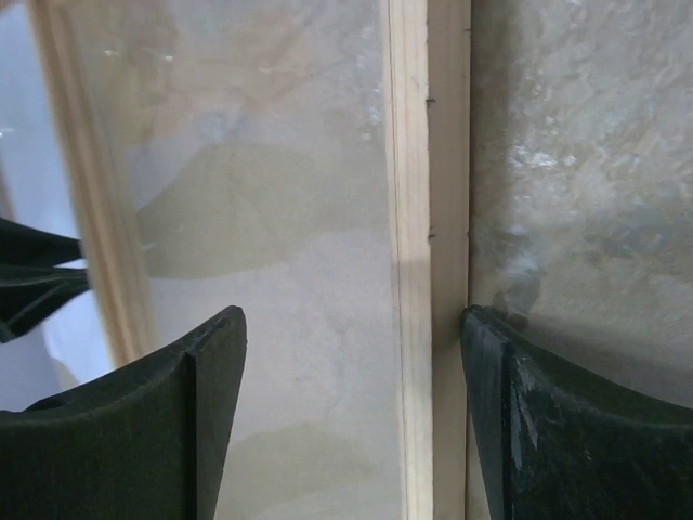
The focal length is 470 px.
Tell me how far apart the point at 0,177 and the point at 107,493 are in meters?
0.68

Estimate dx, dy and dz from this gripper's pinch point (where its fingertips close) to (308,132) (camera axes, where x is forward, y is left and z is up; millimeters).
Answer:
(36, 16, 67)

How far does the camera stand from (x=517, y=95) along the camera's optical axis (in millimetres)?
125

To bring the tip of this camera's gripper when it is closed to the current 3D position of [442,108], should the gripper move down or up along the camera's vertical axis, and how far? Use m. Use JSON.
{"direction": "up", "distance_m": 0.058}

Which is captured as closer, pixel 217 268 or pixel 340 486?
pixel 340 486

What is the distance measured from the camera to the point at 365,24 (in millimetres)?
153

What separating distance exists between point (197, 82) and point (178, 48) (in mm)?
22

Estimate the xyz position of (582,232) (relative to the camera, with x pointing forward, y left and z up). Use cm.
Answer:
(12.3, -6.2, 0.7)

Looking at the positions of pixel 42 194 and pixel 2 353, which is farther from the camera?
pixel 2 353

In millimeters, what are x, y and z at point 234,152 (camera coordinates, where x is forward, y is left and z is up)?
(224, 53, 51)

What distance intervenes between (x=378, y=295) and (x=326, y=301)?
3.2cm

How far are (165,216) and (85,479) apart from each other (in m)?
0.25

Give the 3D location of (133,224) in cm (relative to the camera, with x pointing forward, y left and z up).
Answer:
(33.4, 15.0, 2.5)

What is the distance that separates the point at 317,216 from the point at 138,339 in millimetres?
263

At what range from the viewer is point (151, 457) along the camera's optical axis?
0.264 ft

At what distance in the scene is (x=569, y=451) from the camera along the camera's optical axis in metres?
0.07

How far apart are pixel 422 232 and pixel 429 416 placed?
62 mm

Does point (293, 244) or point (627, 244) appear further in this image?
point (293, 244)

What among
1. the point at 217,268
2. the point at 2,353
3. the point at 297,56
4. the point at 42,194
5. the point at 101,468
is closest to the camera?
the point at 101,468

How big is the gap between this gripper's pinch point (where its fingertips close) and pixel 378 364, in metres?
0.05

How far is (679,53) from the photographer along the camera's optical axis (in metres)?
0.10

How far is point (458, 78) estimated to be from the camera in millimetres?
128

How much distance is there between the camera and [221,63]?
213 mm

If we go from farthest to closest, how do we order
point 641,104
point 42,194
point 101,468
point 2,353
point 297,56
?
point 2,353, point 42,194, point 297,56, point 641,104, point 101,468

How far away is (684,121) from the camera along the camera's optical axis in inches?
3.99

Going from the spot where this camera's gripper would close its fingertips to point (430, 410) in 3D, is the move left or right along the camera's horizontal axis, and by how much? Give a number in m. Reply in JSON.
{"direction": "right", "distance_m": 0.026}

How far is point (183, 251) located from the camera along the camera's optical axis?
0.952 ft
